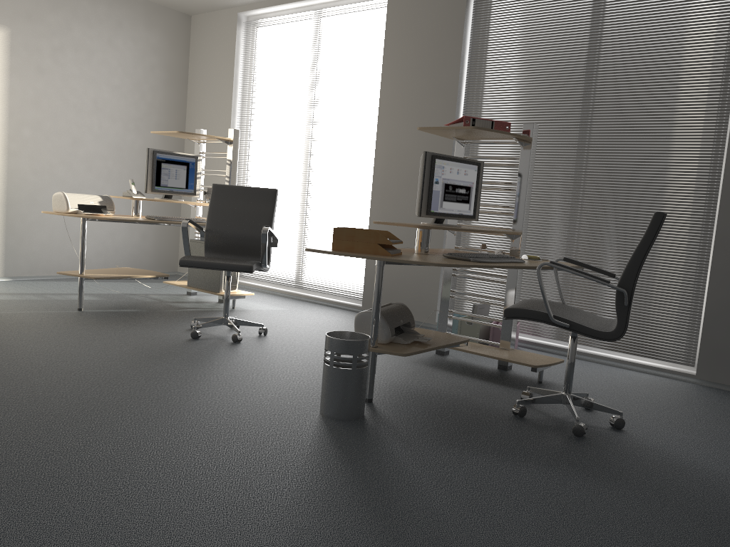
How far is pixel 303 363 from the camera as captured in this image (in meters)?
3.80

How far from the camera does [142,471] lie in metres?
2.16

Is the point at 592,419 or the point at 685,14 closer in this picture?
the point at 592,419

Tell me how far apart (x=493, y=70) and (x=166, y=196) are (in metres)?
2.96

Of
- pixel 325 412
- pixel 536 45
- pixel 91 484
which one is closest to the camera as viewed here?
pixel 91 484

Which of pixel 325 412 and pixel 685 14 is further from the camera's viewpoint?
pixel 685 14

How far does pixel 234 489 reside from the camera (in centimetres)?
207

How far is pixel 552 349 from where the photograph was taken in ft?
15.5

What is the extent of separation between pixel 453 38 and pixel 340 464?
395 centimetres

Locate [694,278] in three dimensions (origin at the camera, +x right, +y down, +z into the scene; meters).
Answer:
(2.19, 0.04, 4.20)

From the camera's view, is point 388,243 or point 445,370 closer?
point 388,243

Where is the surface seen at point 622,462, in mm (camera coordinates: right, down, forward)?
(1064, 782, 2611)

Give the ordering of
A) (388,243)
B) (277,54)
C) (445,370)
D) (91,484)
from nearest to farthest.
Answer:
1. (91,484)
2. (388,243)
3. (445,370)
4. (277,54)

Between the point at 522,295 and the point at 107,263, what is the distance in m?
4.43

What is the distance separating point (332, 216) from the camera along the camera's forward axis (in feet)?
20.6

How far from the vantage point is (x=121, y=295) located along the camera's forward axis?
5705 millimetres

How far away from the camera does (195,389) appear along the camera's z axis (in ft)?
10.2

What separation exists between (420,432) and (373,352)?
0.50 meters

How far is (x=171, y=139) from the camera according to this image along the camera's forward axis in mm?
7243

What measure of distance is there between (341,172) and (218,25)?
2424mm

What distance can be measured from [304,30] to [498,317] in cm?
357

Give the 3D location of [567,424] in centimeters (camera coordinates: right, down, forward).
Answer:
(98, 73, 306)

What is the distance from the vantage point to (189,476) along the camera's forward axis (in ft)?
7.03
